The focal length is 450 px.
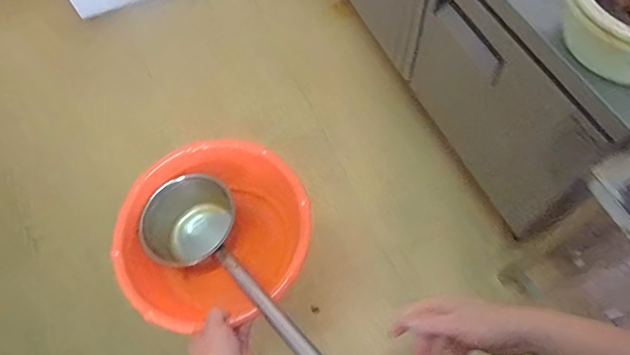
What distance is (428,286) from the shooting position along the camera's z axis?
1.421 meters

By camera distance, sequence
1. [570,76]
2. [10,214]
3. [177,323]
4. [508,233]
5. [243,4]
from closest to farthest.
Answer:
[177,323]
[570,76]
[508,233]
[10,214]
[243,4]

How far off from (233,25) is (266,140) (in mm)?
582

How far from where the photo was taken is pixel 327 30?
6.248 feet

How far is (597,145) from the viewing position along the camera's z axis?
0.882 metres

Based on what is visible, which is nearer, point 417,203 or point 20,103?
point 417,203

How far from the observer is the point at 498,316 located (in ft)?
1.506

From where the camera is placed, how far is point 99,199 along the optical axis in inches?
68.37

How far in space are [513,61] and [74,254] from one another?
5.059 ft

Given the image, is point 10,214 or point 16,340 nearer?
point 16,340

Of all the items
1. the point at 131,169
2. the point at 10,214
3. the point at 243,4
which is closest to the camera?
the point at 10,214

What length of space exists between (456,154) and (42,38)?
5.754ft

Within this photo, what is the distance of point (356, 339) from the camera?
1.362 m

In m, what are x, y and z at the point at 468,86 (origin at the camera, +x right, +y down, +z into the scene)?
(0.428, -0.254, 1.247)

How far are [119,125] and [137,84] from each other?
0.194m

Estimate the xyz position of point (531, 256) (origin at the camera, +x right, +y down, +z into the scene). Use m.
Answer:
(0.636, 0.233, 1.313)

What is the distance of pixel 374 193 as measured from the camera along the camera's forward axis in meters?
1.550

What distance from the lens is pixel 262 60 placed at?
1.939 meters

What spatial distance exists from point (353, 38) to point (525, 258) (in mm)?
1073

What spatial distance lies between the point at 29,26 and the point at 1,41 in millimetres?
137

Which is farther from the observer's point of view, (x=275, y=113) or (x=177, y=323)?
(x=275, y=113)

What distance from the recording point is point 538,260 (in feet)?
4.249

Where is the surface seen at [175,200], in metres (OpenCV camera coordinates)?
(-0.236, 0.039, 0.760)
